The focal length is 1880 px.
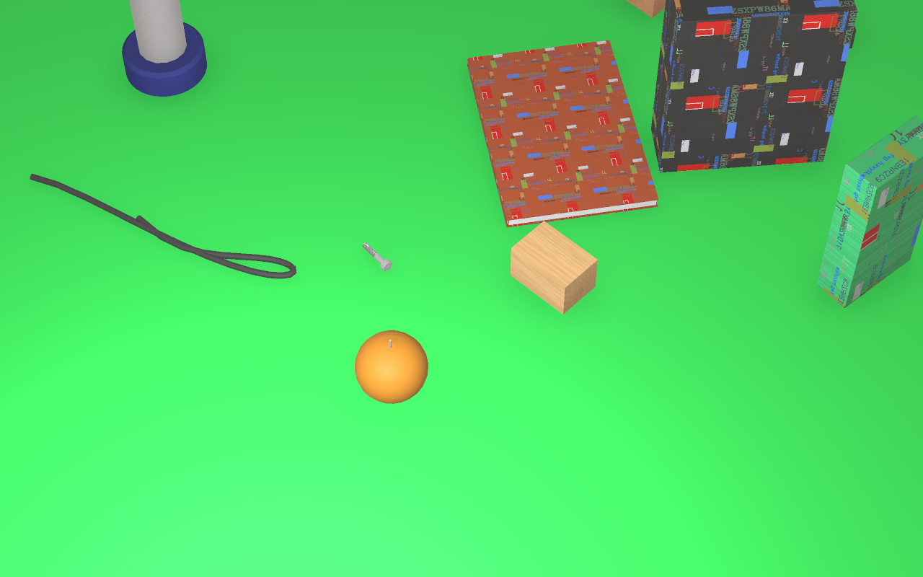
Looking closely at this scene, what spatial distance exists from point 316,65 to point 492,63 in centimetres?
18.4

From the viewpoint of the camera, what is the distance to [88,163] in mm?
1884

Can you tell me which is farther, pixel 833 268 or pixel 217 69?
pixel 217 69

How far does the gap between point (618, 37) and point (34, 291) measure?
0.66 m

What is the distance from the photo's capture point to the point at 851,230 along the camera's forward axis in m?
1.70

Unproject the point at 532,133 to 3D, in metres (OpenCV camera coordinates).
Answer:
(0.071, -0.156, 1.892)

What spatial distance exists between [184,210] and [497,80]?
349 millimetres

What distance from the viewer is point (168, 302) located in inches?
70.04

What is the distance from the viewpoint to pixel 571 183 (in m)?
1.85

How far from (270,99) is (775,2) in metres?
0.53

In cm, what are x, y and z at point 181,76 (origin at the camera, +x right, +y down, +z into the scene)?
(-28.5, -21.6, 191.8)

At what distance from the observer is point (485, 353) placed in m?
1.74

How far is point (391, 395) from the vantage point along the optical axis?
5.492ft

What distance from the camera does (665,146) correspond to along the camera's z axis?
1.84 m

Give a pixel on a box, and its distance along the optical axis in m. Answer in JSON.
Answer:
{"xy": [875, 215], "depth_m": 1.673}

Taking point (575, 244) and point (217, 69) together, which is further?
point (217, 69)

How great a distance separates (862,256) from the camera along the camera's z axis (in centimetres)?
171.6
